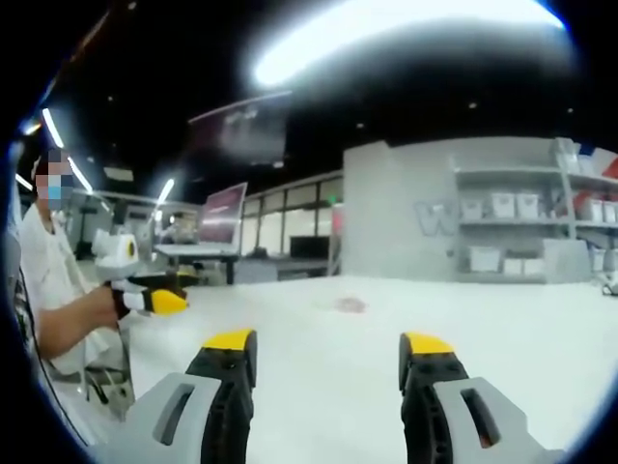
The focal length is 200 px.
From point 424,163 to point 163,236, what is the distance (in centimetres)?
542.2

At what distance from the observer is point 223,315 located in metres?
0.381

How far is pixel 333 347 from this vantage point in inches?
11.50

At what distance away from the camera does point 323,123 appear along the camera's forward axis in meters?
2.863

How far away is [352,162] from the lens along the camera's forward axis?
11.136 ft

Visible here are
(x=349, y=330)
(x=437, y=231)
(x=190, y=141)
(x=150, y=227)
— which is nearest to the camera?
(x=349, y=330)

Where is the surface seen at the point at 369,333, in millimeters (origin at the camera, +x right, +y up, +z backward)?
(90, -178, -355)

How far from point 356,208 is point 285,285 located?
2720mm

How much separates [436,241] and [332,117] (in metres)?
2.391

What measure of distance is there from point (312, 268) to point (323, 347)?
2.553 metres

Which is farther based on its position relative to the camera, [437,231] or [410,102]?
[437,231]

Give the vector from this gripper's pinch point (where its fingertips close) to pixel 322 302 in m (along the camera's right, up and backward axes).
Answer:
(-0.011, -0.126, -0.448)

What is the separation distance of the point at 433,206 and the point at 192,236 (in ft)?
15.399

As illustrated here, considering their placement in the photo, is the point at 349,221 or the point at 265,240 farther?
the point at 265,240

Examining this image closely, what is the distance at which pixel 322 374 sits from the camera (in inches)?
8.39

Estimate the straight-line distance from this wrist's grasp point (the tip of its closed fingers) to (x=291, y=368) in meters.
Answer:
0.153

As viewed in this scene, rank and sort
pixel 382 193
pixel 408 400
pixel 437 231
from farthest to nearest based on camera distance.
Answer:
1. pixel 382 193
2. pixel 437 231
3. pixel 408 400

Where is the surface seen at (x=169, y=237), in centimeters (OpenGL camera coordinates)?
(-343.0, 5.0, -368.3)

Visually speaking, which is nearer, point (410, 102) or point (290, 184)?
point (410, 102)

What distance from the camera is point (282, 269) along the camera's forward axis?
96.01 inches

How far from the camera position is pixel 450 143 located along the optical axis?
2496 mm

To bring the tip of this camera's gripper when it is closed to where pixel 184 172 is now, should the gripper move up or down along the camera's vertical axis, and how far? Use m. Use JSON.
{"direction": "up", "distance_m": 0.363}

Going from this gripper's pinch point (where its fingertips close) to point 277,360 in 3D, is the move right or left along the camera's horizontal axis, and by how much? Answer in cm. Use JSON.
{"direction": "left", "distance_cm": 7.2}

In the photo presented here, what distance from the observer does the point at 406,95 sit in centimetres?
199.8

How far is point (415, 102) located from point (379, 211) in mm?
1772

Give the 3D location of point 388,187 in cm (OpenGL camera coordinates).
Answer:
(106.3, 83.4, -307.1)

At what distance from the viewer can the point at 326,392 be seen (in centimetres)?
17.6
